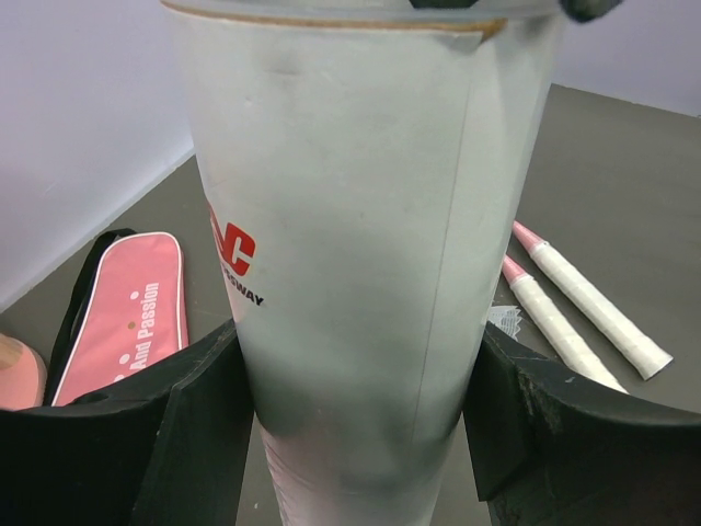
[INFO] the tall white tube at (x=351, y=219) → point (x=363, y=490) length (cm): 8
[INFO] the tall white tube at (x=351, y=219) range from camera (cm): 7
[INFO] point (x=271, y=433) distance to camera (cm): 12
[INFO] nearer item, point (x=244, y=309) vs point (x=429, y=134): point (x=429, y=134)
